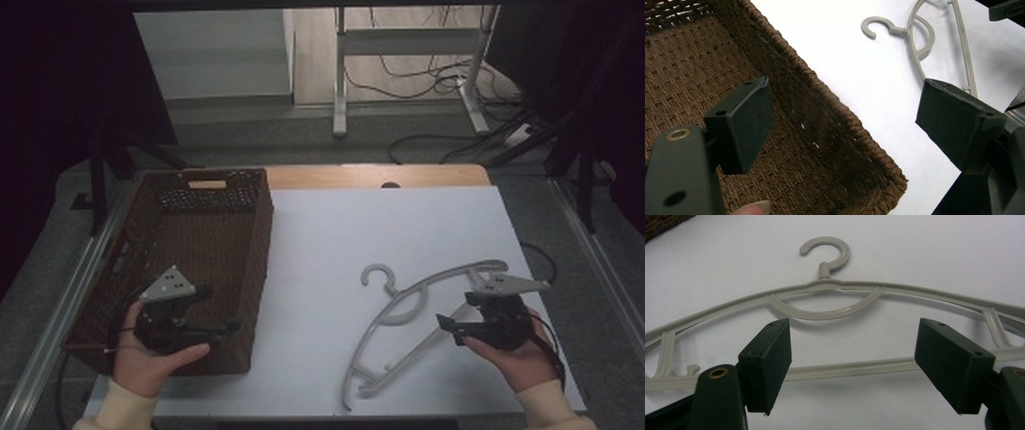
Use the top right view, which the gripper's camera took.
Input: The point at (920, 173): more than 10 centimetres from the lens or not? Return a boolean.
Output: true
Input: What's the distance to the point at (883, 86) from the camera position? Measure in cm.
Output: 30.3 centimetres
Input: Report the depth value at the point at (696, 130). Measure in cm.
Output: 6.9 centimetres
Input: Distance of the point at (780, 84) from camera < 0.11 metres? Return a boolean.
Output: false
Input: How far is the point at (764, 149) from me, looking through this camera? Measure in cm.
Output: 22.4 centimetres
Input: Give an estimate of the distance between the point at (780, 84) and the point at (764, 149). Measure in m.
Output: 0.078 metres
